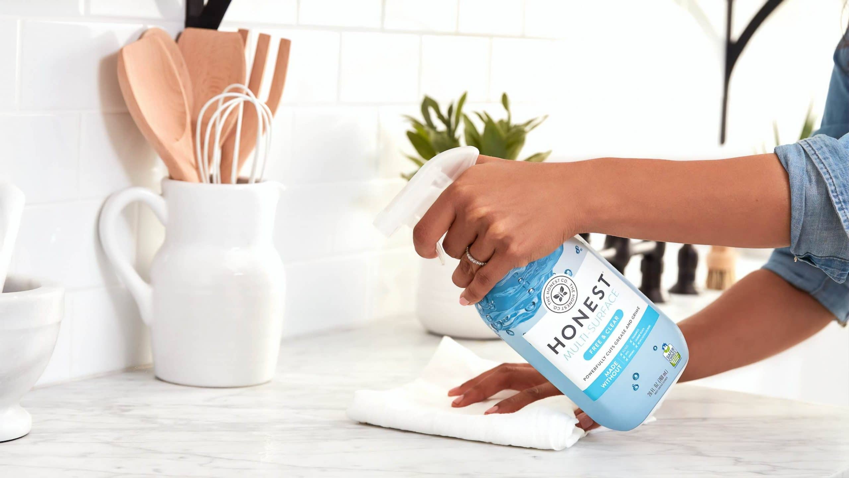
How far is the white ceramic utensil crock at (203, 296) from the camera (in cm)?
182.5
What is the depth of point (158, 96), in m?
1.829
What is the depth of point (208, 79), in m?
1.887
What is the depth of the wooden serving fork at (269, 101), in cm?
190.5
